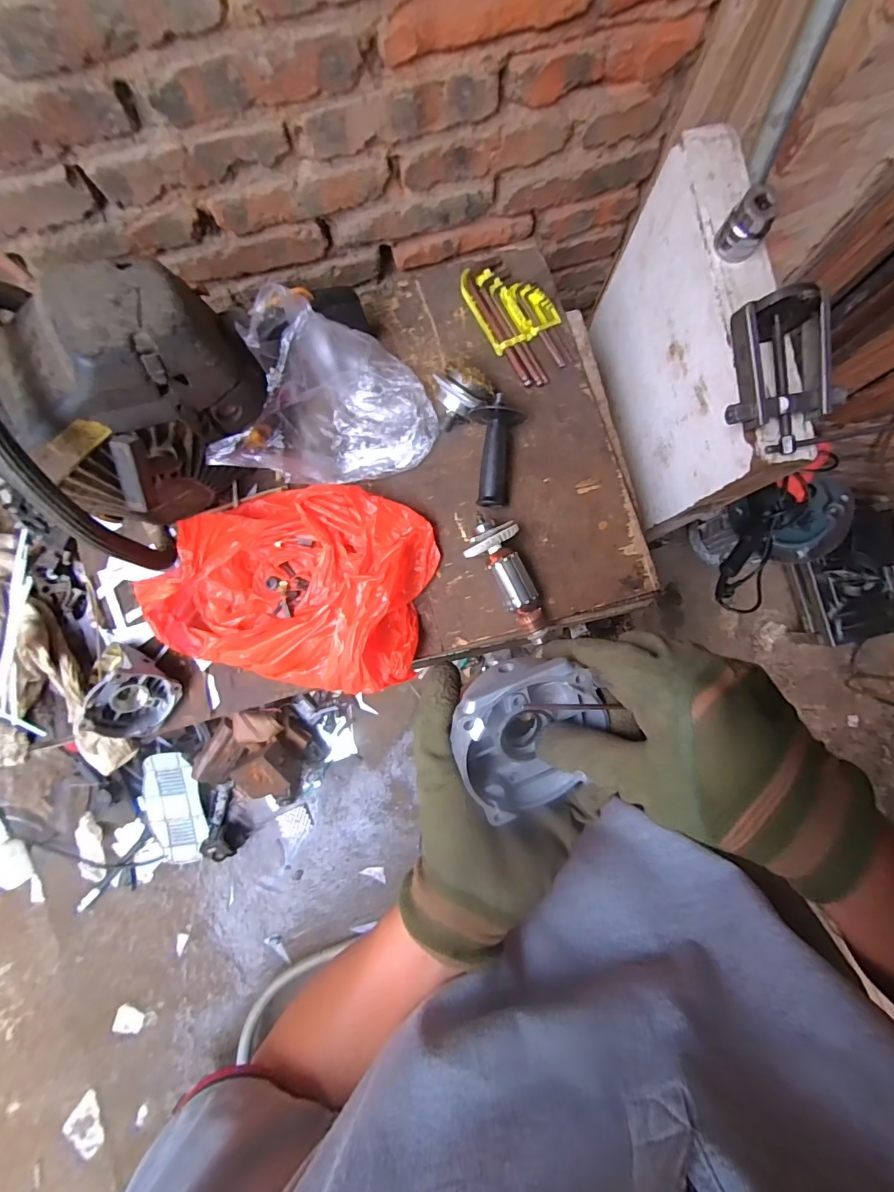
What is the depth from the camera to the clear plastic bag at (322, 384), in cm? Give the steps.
Opposite edges: (248, 345), (432, 403)
Physical span parallel to the image plane ≈ 21.5 cm
Span in pixels = √((432 − 248)² + (403 − 345)²) = 193 px
Focal length ≈ 460 px
Depth = focal length × physical span / span in pixels = 460 × 21.5 / 193 = 51.2 cm
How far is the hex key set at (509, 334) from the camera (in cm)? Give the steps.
Opposite edges: (471, 267), (542, 386)
Physical span parallel to the image plane ≈ 17.5 cm
Span in pixels = √((542 − 471)² + (386 − 267)²) = 139 px
Depth = focal length × physical span / span in pixels = 460 × 17.5 / 139 = 57.9 cm
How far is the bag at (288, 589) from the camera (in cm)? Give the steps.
Opposite edges: (135, 583), (431, 581)
Physical span parallel to the image plane ≈ 34.4 cm
Span in pixels = √((431 − 135)² + (583 − 581)²) = 296 px
Depth = focal length × physical span / span in pixels = 460 × 34.4 / 296 = 53.5 cm
